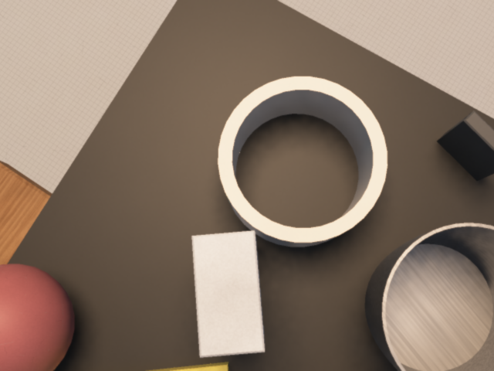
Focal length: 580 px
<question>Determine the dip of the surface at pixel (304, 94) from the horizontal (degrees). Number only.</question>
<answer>90</answer>
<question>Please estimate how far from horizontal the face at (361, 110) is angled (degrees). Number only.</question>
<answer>0</answer>
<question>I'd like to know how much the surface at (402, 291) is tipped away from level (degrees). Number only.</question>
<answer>0</answer>
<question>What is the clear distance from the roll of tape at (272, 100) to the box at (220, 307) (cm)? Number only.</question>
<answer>0.5</answer>
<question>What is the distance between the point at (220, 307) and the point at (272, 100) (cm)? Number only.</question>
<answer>12.8</answer>
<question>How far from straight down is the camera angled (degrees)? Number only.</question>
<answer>9</answer>
